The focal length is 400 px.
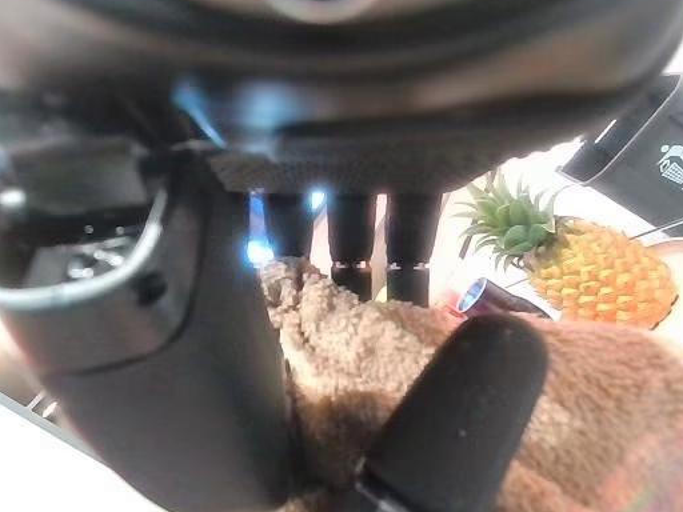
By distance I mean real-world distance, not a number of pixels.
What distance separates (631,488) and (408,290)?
80 mm

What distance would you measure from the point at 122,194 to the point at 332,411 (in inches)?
2.40

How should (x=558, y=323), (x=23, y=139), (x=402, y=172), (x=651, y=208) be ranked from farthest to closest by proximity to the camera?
(x=651, y=208), (x=558, y=323), (x=402, y=172), (x=23, y=139)

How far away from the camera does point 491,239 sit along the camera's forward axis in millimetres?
414

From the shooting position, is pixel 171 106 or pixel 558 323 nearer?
pixel 171 106

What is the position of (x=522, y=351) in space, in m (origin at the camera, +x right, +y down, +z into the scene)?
(0.038, 0.020, 0.085)

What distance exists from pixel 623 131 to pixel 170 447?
1042mm

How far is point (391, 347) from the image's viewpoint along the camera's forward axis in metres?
0.094

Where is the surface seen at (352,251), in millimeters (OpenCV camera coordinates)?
(4, -2, 143)

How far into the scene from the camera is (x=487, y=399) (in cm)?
8.0

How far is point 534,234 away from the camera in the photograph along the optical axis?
39.8 centimetres

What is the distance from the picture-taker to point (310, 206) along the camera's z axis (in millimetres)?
137

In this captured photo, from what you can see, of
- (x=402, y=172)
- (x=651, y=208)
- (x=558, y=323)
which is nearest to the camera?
(x=402, y=172)

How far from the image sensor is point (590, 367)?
0.328ft

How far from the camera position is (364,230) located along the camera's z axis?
140mm

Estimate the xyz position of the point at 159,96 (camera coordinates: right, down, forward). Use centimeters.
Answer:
(-2.2, -1.9, 4.8)

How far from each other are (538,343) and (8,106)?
0.324 feet

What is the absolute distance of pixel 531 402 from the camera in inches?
3.27

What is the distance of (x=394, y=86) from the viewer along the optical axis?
0.165 ft

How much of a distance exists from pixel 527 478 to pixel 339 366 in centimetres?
4.8

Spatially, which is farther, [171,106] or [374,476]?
[374,476]

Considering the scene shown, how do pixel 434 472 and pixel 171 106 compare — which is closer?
pixel 171 106

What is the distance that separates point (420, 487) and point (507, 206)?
15.15 inches
